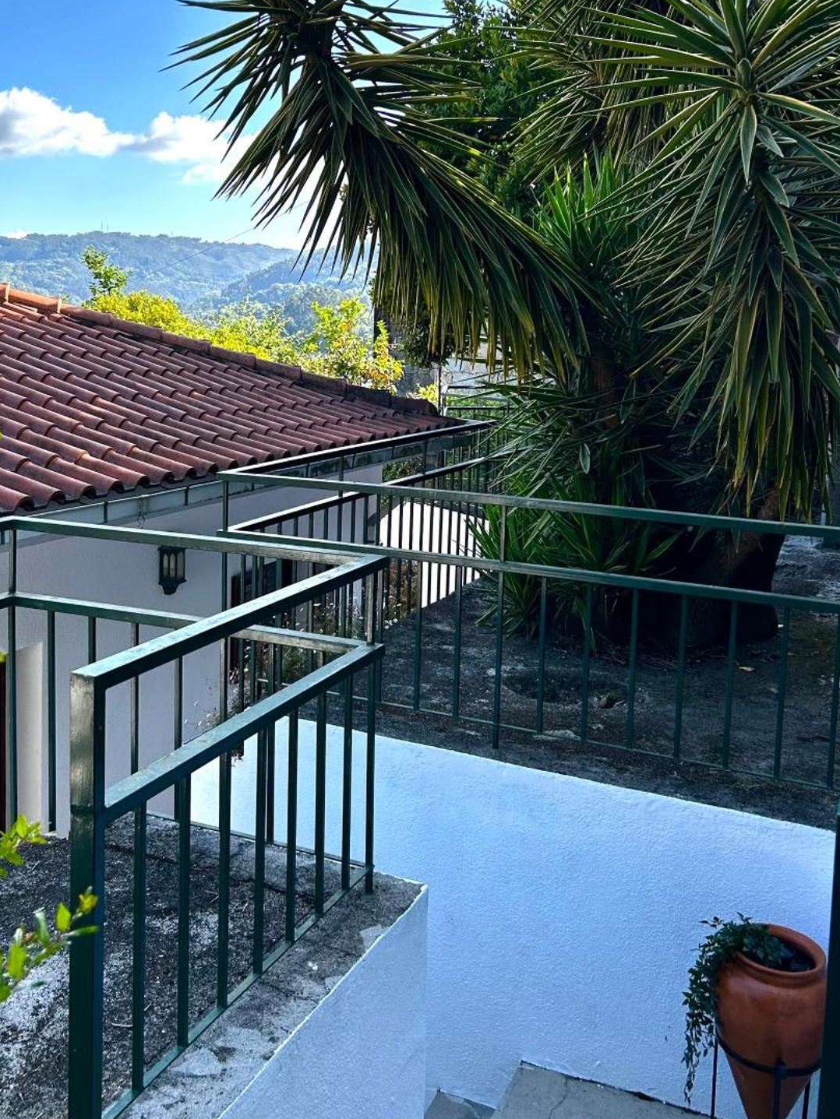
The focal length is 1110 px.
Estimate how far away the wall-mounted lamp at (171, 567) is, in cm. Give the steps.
Endpoints: (171, 546), (171, 595)
Physical size ≈ 33.2 cm
Size in pixels = 595 - 546 = 49 px
Depth = focal length × physical size / size in pixels = 1110 × 33.2 / 49 = 752.1 cm
